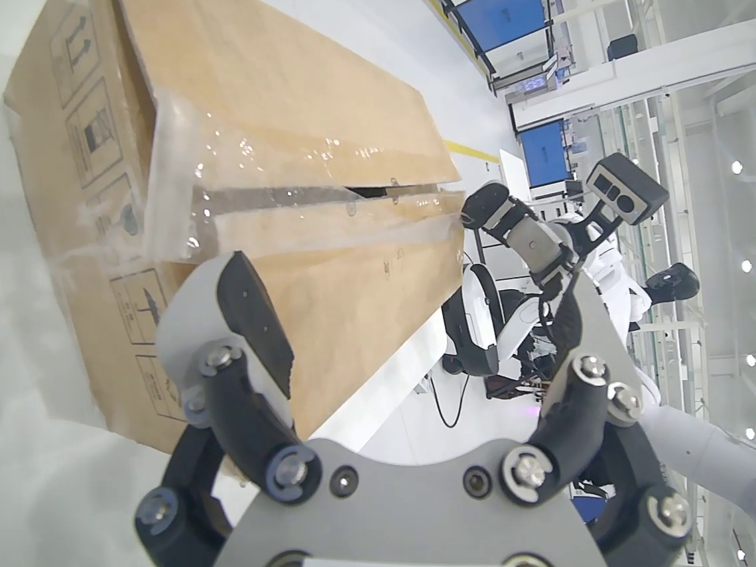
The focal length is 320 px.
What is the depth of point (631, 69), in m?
4.66
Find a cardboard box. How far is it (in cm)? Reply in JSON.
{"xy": [182, 123], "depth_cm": 11.5}
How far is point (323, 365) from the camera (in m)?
0.17
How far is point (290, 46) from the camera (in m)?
0.19
